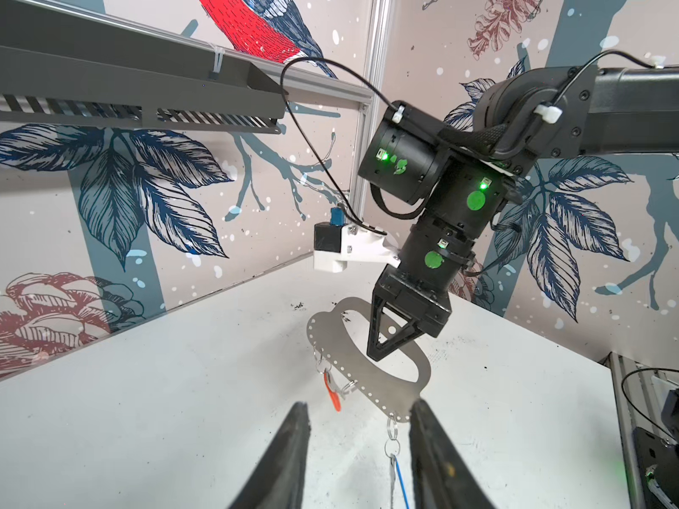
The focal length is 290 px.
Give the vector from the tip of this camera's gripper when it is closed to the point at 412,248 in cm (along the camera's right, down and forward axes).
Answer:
(6.3, -5.4, 16.6)

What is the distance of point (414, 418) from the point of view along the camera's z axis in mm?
89

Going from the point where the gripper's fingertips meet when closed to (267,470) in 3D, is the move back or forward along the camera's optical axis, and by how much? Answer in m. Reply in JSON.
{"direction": "back", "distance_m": 0.027}

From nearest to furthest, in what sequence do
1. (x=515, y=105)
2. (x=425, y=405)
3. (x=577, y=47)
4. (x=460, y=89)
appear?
1. (x=425, y=405)
2. (x=515, y=105)
3. (x=577, y=47)
4. (x=460, y=89)

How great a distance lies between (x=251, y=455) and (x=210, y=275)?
0.386 metres

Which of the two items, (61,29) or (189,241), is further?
(189,241)

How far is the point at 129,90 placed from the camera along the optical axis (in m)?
0.311

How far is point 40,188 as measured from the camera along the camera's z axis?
0.413 meters

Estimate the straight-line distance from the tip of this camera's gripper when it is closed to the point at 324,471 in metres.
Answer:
0.321

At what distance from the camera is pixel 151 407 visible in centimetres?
40.0

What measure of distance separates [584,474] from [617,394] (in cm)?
21.9

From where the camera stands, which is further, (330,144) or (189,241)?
(330,144)

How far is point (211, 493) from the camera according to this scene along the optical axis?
1.061 feet

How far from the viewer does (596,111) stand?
18.4 centimetres

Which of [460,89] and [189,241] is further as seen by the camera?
[460,89]

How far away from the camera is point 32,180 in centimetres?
40.5

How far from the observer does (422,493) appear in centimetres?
8.0

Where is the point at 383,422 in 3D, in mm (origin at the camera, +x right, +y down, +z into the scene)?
(65, 224, 411)

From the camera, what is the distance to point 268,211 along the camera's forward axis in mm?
716

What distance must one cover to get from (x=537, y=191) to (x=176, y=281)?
782 millimetres

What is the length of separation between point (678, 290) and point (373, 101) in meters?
0.779

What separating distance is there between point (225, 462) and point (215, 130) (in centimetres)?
39.2

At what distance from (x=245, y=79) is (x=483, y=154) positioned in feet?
1.507

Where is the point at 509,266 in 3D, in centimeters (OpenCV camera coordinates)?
(42.3, 2.8, 68.7)

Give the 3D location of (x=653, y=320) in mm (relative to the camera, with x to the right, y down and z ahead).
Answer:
(631, 125, 536)

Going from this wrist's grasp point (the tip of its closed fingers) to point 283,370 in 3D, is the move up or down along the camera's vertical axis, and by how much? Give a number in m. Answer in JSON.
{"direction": "down", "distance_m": 0.125}

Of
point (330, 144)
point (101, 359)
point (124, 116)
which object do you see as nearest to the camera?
point (124, 116)
